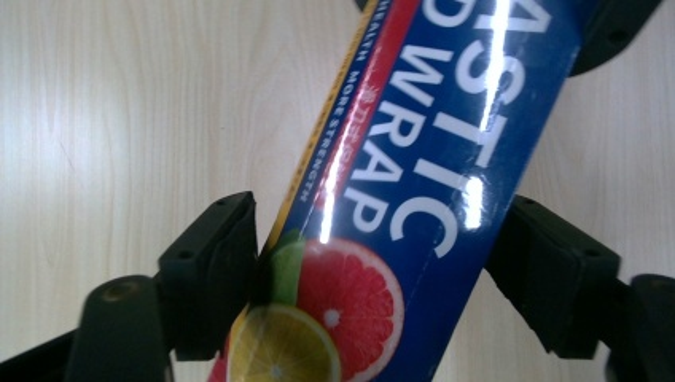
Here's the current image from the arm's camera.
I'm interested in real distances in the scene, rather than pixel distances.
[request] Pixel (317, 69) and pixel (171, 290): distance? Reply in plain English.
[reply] The segment joining pixel (317, 69) and pixel (171, 290) has a length of 18.5cm.
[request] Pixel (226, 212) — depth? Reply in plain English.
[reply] Pixel (226, 212) lies at roughly 8.2cm from the camera.
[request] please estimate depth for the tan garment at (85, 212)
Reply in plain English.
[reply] The camera can't see the tan garment from here.
